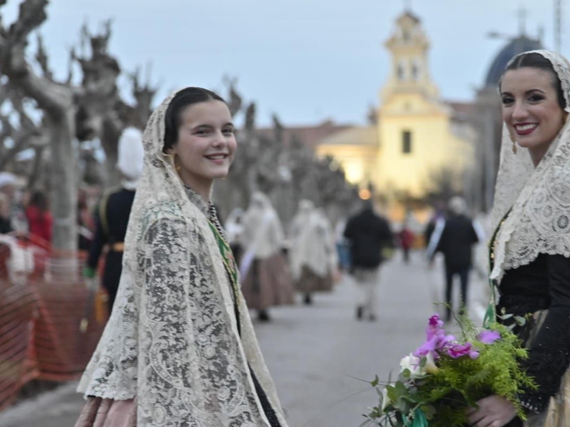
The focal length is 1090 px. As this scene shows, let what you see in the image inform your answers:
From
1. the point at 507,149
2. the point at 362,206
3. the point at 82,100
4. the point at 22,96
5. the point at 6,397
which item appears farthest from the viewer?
the point at 22,96

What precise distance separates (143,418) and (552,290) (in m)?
1.27

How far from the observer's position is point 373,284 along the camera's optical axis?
16775mm

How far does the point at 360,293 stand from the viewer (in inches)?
672

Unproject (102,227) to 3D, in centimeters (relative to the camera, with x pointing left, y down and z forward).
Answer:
(131, 10, 790)

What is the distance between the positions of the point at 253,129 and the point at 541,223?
1027 inches

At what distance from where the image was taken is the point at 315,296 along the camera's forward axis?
2516cm

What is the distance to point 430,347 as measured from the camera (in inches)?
124

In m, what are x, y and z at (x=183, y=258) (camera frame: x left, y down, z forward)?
(0.31, 0.14, 3.34)

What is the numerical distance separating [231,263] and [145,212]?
38cm

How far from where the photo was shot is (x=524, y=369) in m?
3.11

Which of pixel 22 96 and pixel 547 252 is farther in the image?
pixel 22 96

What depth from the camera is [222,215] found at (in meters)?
19.0

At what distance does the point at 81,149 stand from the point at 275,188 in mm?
12275

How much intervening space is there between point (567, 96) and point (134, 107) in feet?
43.1

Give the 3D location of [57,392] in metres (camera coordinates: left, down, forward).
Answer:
(1.94, 1.54, 9.41)

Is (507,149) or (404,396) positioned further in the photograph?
(507,149)

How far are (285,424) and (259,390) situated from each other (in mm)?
142

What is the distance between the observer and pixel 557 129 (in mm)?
3401

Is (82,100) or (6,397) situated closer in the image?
(6,397)

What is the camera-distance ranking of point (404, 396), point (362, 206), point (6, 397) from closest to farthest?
1. point (404, 396)
2. point (6, 397)
3. point (362, 206)

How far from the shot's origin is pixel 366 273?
16614 mm

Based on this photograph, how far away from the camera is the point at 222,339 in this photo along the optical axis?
3413 mm
